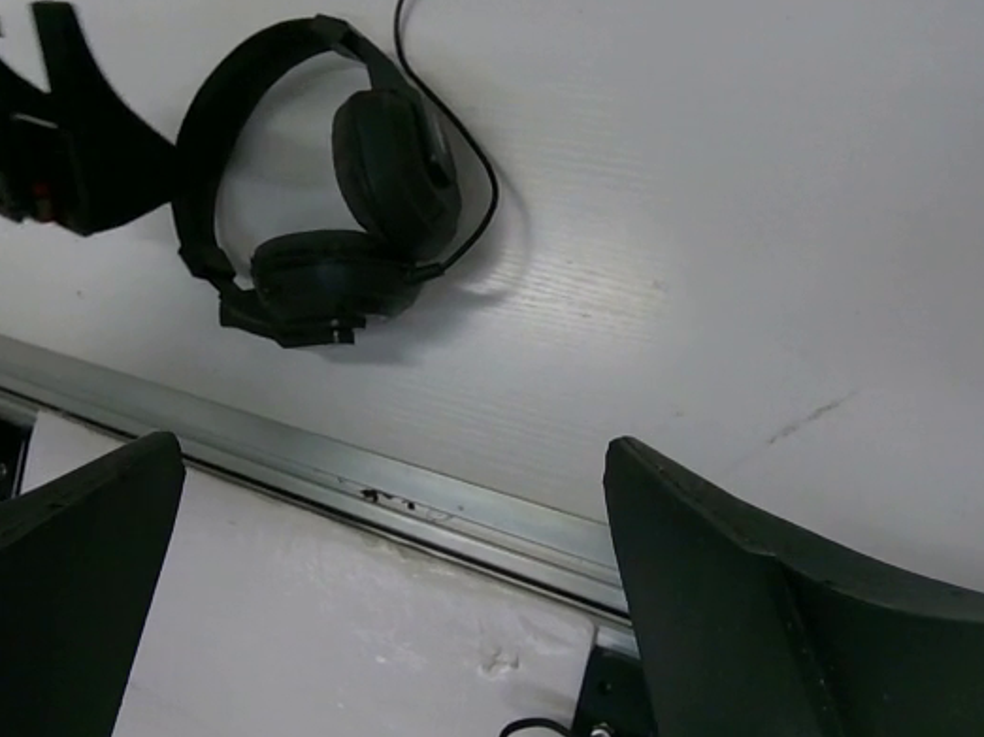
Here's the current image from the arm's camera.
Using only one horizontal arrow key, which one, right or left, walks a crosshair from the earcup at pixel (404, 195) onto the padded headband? left
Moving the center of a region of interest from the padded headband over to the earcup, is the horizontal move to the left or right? right
